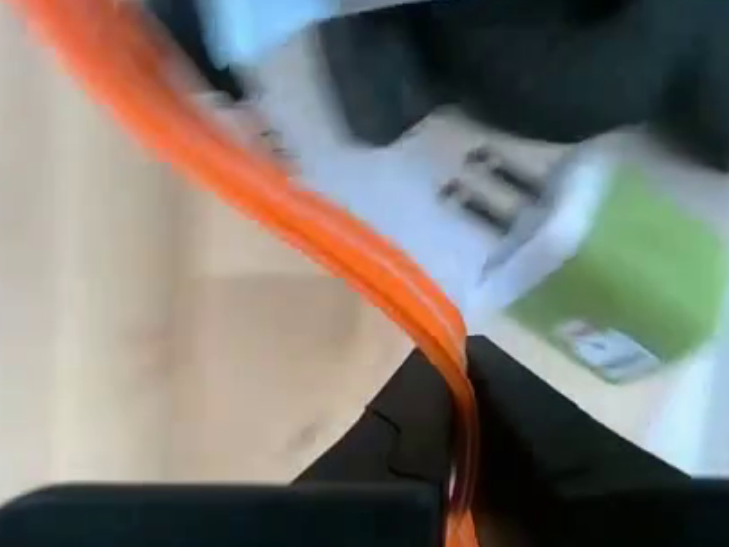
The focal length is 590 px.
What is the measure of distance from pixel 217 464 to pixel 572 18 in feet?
0.549

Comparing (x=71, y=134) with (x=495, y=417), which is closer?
(x=495, y=417)

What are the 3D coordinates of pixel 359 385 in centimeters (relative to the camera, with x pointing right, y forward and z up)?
(-0.1, 18.7, -3.5)

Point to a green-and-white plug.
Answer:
(618, 275)

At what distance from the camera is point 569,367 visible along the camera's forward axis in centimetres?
19.1

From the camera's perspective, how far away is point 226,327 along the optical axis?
18.1 centimetres

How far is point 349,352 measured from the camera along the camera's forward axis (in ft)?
0.607

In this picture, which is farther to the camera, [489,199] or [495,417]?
[489,199]

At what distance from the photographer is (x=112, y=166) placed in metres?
0.172

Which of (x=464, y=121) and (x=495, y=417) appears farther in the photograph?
(x=464, y=121)

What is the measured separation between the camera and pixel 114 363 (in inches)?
7.05

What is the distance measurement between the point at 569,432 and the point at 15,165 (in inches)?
6.56

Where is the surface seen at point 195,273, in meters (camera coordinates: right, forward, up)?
(-0.050, 0.178, 0.000)

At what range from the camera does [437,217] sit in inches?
7.02

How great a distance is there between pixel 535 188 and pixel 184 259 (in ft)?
0.352

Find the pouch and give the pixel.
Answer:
(439, 329)

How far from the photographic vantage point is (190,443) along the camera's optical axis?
0.184 metres

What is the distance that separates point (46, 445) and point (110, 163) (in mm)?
86

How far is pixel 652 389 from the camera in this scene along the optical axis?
19.6cm
